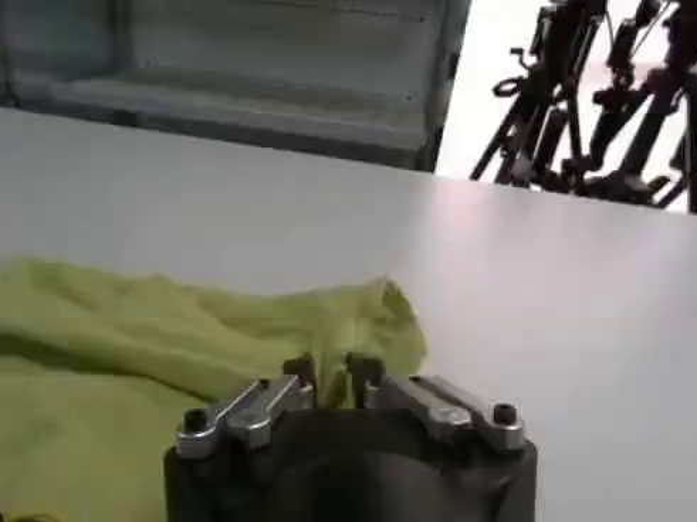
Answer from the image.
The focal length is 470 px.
Query: which one is more distant the spot at pixel (425, 101) or the spot at pixel (635, 156)
Result: Checking the spot at pixel (425, 101) against the spot at pixel (635, 156), the farther from the camera turns out to be the spot at pixel (425, 101).
Query: For this image, is the camera closer to the spot at pixel (60, 430) or not, when compared with the spot at pixel (535, 379)?
Result: yes
Query: Measure the spot at pixel (558, 70) to the spot at pixel (425, 101), straight line. No need to be exact.
Result: The Euclidean distance from the spot at pixel (558, 70) to the spot at pixel (425, 101) measures 363 mm.
Query: Guess how far the spot at pixel (219, 190) is from the lens. No need to be exact.
Result: The range from the camera to the spot at pixel (219, 190) is 451 mm.
